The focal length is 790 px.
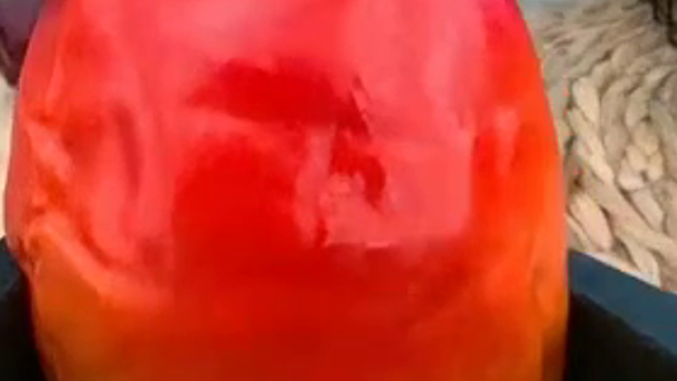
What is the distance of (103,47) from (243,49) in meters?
0.01

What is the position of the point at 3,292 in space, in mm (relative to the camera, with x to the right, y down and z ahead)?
(-34, 10, 77)

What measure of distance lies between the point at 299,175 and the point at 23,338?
37 millimetres

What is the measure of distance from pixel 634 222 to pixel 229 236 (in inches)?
11.32

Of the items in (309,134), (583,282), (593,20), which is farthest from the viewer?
(593,20)

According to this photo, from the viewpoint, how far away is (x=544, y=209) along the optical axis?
0.08 m

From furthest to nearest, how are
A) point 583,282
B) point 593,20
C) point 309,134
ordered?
point 593,20 > point 583,282 > point 309,134

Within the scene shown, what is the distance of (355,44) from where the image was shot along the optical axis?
68 mm

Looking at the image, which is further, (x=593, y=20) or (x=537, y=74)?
(x=593, y=20)

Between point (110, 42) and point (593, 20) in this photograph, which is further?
point (593, 20)

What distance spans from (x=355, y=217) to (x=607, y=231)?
10.91 inches

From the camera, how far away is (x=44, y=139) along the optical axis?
76 mm

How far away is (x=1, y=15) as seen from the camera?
1.414 feet

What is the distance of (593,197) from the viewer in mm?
342

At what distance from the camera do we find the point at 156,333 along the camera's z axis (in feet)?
0.23

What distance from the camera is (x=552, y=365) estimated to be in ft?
0.27

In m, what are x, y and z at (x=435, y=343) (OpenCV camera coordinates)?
(0.008, 0.013, 0.071)

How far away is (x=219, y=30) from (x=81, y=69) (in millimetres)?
15

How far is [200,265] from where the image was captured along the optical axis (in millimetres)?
68

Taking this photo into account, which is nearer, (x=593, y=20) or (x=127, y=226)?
(x=127, y=226)

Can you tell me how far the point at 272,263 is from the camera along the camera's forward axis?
68 millimetres

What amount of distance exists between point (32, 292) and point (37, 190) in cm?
1.1

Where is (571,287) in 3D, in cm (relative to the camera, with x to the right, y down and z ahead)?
(2.4, 1.0, 8.9)
